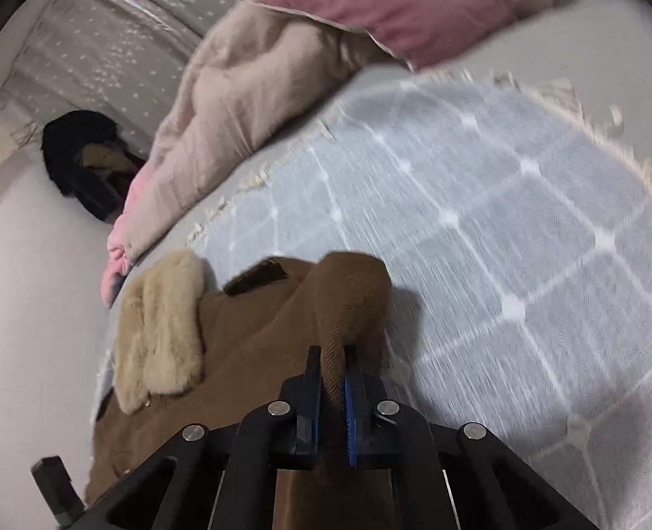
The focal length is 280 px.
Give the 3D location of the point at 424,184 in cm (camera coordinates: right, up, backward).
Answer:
(7.3, 6.1, -19.4)

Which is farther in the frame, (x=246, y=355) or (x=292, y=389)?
(x=246, y=355)

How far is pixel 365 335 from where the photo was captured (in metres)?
0.12

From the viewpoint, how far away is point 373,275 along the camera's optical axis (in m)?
0.13

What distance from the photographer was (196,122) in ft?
1.68

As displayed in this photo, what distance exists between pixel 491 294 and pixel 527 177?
0.278 feet

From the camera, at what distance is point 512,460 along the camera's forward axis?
46 millimetres

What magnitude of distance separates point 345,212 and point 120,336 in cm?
39.0

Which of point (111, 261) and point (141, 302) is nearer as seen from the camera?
point (141, 302)

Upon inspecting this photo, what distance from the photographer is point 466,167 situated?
0.17 metres

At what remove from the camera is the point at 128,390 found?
0.951 feet

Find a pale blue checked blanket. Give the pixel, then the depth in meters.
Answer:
(514, 216), 0.137 meters

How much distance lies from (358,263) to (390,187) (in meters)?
0.11

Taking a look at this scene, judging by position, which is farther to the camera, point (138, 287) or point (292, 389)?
point (138, 287)

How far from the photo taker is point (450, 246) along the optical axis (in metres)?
0.16

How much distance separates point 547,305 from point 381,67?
1.416 feet

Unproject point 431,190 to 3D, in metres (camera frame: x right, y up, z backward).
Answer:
(0.076, 0.055, -0.187)

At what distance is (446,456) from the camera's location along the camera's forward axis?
0.06m

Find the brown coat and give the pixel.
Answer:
(252,326)
